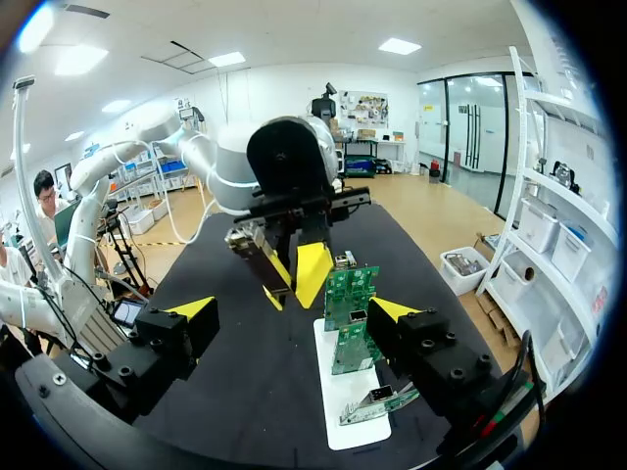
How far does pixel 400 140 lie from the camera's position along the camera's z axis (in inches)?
147.29

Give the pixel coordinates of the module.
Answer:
(250, 247)

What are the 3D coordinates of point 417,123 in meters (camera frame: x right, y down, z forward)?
(2.574, -2.312, 3.594)

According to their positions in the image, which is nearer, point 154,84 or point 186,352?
point 186,352

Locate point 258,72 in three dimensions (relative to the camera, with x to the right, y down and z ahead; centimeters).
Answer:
(-82.4, -303.2, 312.3)

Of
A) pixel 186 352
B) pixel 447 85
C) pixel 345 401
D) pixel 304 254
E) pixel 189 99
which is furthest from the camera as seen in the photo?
pixel 189 99

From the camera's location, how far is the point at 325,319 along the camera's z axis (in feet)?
0.880

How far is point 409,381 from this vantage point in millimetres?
204

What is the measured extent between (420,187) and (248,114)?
3476 millimetres

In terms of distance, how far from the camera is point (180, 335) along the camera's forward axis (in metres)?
0.066

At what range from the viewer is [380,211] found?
70.5 centimetres

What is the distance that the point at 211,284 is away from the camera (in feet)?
1.402

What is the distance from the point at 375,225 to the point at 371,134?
3.777 metres

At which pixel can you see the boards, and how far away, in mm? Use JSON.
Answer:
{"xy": [348, 294], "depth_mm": 249}

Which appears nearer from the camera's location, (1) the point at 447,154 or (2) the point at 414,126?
(1) the point at 447,154

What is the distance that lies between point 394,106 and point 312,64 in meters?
1.881

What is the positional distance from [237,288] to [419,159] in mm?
4863

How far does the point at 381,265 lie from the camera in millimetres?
450

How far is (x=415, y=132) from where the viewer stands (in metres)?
3.681
